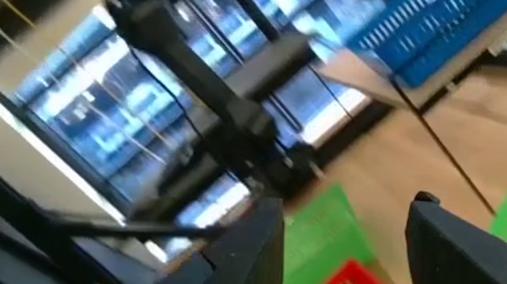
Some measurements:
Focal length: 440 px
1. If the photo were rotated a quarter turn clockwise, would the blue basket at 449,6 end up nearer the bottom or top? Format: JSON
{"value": "bottom"}
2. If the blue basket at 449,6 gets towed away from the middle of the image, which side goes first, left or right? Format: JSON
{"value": "right"}
